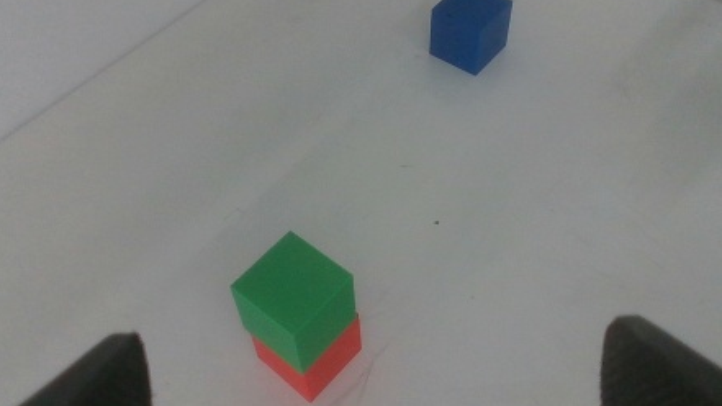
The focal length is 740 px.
The point at [670, 192] vs the point at [105, 388]: is the first one farther from the camera?
A) Yes
B) No
A
What depth does the camera see the point at [169, 103] at?
A) 163.3 centimetres
B) 44.1 centimetres
C) 105.5 centimetres
D) 68.2 centimetres
D
Can you tell how far the point at [465, 2] is from the camera?
A) 65.1 centimetres
B) 35.3 centimetres
A
